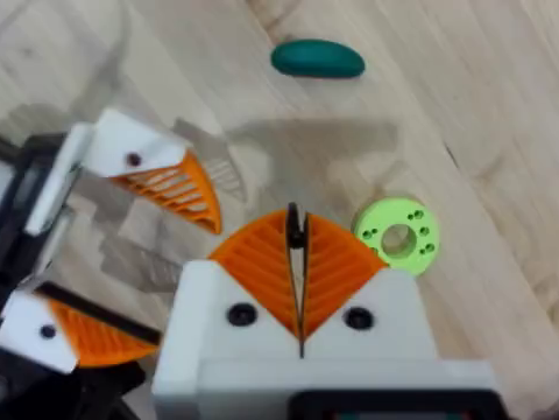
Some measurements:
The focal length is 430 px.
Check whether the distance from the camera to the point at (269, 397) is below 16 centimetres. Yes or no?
yes

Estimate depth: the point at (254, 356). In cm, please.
12.4

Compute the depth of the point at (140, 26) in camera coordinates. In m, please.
0.411

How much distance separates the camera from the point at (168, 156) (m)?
0.257

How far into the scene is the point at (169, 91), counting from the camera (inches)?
16.7

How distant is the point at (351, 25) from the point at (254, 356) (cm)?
38.1

